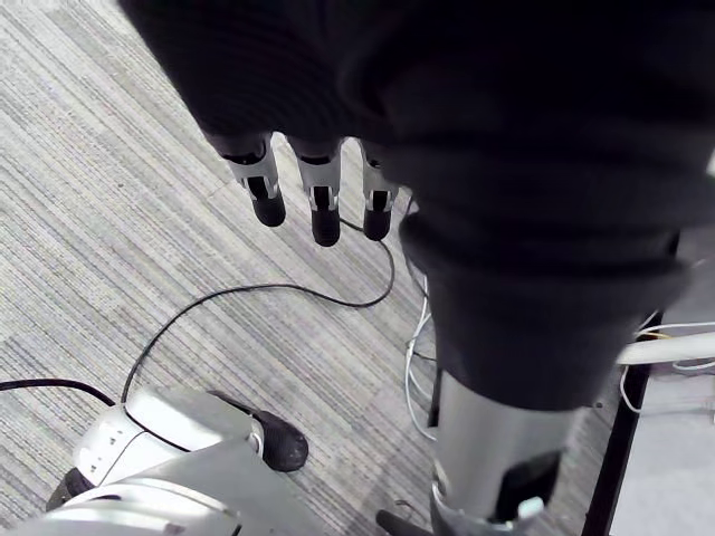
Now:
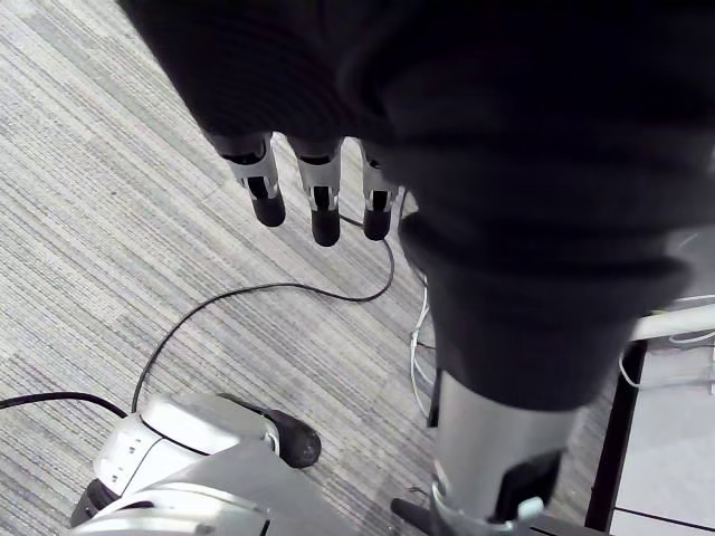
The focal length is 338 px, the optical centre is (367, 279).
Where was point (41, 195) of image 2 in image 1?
[50, 184]
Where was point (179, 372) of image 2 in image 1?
[171, 366]
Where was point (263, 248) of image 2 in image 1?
[263, 248]
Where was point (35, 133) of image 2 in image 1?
[49, 123]
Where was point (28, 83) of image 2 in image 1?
[46, 74]
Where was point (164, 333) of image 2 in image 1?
[159, 326]
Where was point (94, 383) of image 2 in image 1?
[86, 372]
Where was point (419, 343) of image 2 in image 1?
[415, 353]
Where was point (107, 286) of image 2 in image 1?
[107, 276]
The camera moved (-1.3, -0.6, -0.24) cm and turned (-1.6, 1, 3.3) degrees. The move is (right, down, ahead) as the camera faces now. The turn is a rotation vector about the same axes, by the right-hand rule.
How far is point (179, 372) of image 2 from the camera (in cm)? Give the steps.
In image 1: (171, 366)
Lens distortion: small
Corrected for the turn = (171, 366) rotated by (1.6, -1, -3.3) degrees = (170, 368)
Disparity in x = 170 - 179 = -9 px, too small to triangulate
Depth by eye ~ 49.3 cm
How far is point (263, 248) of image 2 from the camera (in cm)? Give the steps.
In image 1: (263, 248)
Lens distortion: small
Corrected for the turn = (263, 248) rotated by (1.6, -1, -3.3) degrees = (254, 245)
Disparity in x = 254 - 263 = -9 px, too small to triangulate
Depth by eye ~ 58.7 cm
